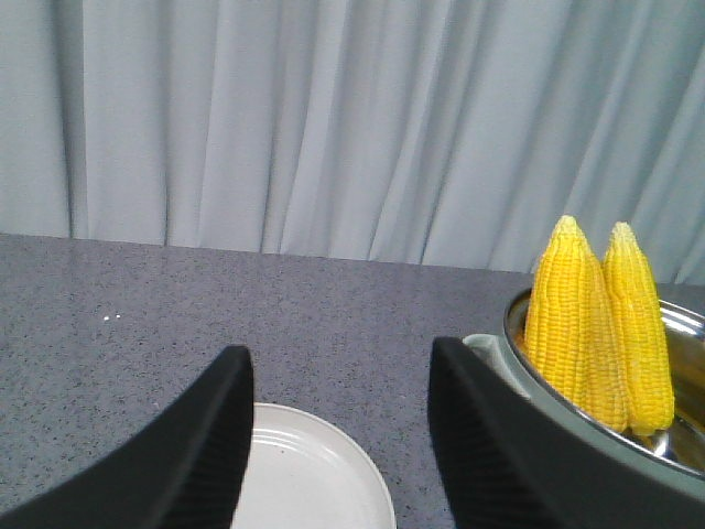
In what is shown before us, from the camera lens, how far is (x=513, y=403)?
91 millimetres

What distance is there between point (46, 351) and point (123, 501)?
52.5 centimetres

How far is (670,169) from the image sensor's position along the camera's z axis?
2.615ft

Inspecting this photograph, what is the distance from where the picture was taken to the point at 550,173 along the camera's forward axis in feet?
2.636

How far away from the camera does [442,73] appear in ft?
2.301

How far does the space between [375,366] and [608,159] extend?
0.483 m

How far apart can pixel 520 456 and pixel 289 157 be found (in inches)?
26.80

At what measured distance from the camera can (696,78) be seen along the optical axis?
0.756m

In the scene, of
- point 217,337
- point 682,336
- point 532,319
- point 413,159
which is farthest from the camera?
point 413,159

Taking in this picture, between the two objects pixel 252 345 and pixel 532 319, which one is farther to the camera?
pixel 252 345

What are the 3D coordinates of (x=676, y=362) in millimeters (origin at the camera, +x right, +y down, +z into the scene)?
(313, 110, 509)

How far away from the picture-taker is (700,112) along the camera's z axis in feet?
2.533

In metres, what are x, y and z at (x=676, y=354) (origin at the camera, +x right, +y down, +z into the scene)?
(0.313, 0.102, 0.509)

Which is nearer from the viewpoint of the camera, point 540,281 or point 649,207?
point 540,281

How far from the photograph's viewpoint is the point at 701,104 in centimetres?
76.4

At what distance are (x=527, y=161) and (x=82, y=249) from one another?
614 millimetres

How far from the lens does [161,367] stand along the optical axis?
1.716ft

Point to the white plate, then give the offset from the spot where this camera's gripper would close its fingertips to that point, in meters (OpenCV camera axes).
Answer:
(318,485), offset (-0.015, 0.155, 0.300)
